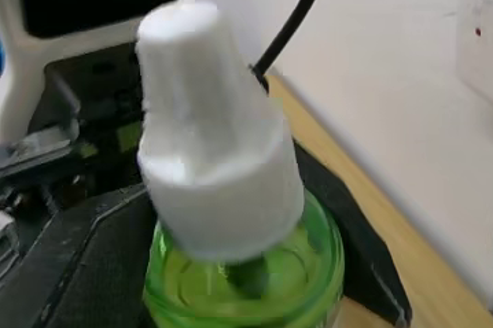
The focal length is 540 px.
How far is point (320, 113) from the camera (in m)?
0.580
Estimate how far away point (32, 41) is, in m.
0.130
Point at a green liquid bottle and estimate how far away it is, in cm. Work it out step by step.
Pixel: (247, 327)
Edges: (158, 325), (341, 284)
Apparent span = √((341 − 158)² + (325 − 284)²) = 188 px
Actual span ≈ 3.8 cm
Distance = focal length × actual span / apparent span = 540 × 3.8 / 188 = 10.9 cm
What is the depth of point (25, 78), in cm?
14.1
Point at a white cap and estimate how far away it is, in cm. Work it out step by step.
Pixel: (217, 155)
Edges: (138, 154), (279, 107)
Apparent span = √((279 − 138)² + (154 − 107)²) = 149 px
Actual span ≈ 2.4 cm
Distance = focal length × actual span / apparent span = 540 × 2.4 / 149 = 8.7 cm
